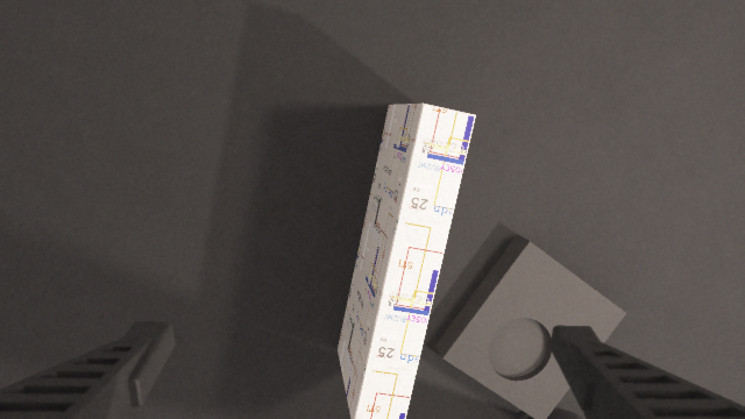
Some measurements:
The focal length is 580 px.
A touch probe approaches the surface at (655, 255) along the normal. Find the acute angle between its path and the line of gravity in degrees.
about 0 degrees
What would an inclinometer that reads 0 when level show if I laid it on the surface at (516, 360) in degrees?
about 0 degrees
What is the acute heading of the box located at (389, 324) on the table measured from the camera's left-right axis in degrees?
about 78 degrees
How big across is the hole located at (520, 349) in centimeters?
about 5.2 centimeters
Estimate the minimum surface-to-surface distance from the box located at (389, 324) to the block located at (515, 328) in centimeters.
about 4.6 centimeters
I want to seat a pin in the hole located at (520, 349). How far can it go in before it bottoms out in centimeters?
about 0.7 centimeters
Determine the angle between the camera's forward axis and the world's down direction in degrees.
about 13 degrees
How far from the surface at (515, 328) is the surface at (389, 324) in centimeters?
about 15.9 centimeters
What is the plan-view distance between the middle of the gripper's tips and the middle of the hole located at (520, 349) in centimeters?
about 20.2 centimeters
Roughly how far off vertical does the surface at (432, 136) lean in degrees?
about 90 degrees
